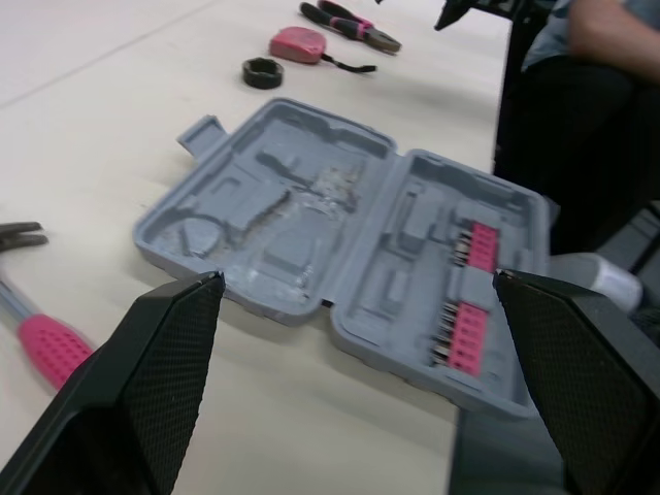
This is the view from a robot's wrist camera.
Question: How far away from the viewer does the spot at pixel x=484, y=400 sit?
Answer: 19.8 centimetres.

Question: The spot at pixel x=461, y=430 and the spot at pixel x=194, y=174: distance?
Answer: 23.4 centimetres.

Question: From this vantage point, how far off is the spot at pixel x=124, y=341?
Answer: 6.4 centimetres.

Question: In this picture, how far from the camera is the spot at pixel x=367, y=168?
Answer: 32.8 centimetres.

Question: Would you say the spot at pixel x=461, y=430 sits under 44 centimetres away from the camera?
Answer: Yes.

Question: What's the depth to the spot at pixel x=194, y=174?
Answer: 28.1 centimetres.

